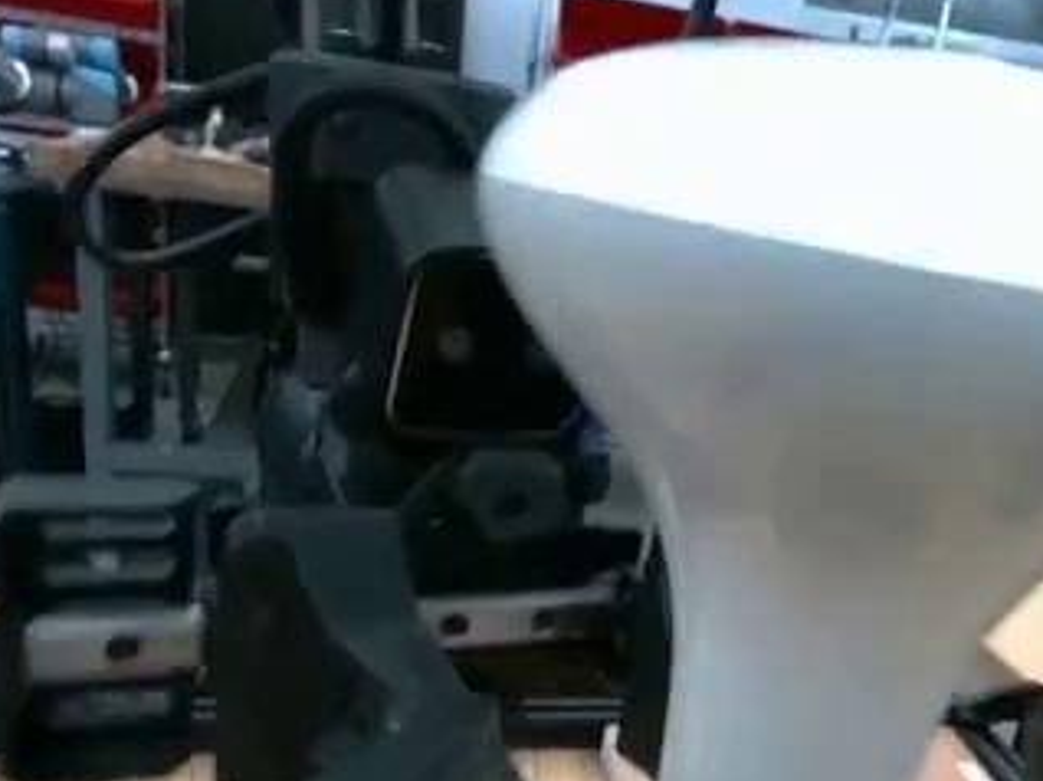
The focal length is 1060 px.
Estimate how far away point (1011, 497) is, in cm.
9.6
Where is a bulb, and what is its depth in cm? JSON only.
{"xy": [942, 303], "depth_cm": 8.3}
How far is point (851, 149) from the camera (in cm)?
8.5
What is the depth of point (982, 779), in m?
0.59
